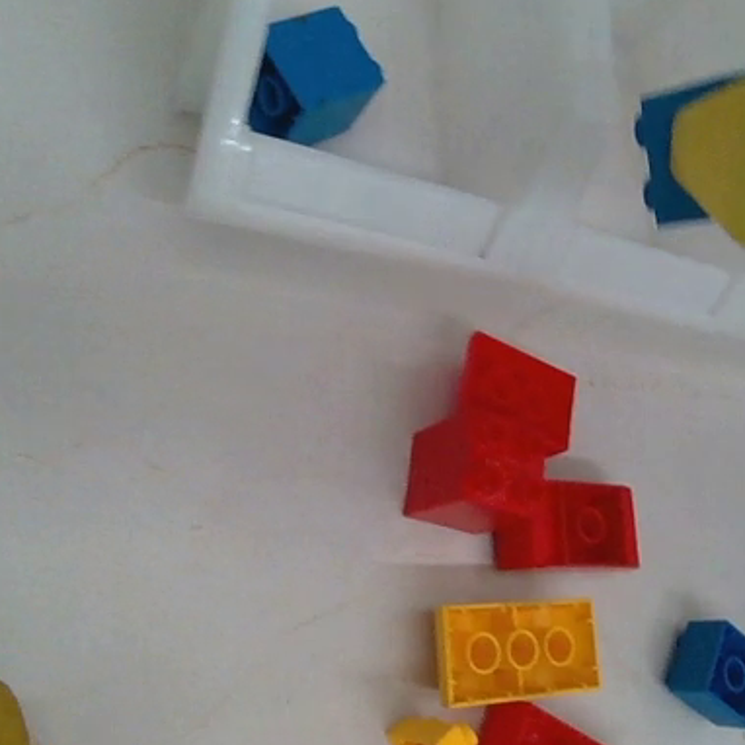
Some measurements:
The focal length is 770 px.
After flipping this image so top swaps with bottom, is the yellow lego near 519,650 on the left or right?
(A) left
(B) right
Answer: B
Suppose the yellow lego near 519,650 stays put and the held lego near 660,127 is blown toward it. Would the held lego near 660,127 drift to the right in the photo?
(A) yes
(B) no
Answer: B
If the gripper sweeps from the far left of the camera view to the far right, does it pass the held lego near 660,127 before or after passing its current position?
(A) after
(B) before
Answer: A
